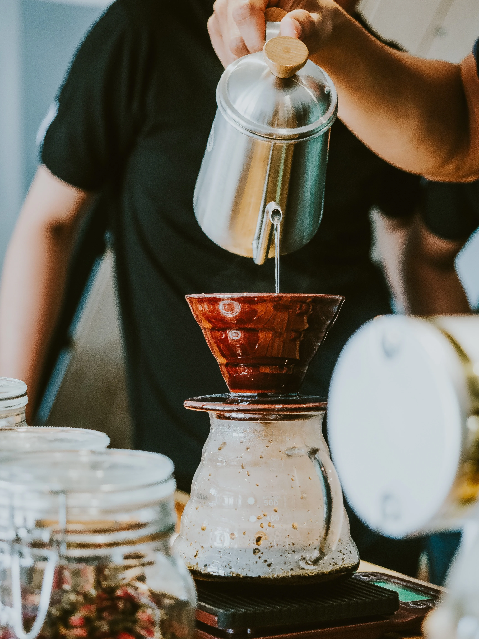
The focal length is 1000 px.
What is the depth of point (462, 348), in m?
0.455
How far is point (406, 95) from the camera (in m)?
0.885
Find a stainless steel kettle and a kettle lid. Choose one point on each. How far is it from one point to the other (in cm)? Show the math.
Stainless steel kettle: pixel (266, 150), depth ~ 72.1 cm
Kettle lid: pixel (276, 100), depth ~ 69.8 cm
Difference across the image ~ 3.2 cm
Depth difference = 72.1 - 69.8 = 2.3 cm
Straight-line distance = sqrt(difference across the image**2 + depth difference**2) = sqrt(3.2**2 + 2.3**2) = 3.9 cm
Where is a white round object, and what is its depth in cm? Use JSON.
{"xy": [398, 424], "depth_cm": 47.0}
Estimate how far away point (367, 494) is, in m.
0.484
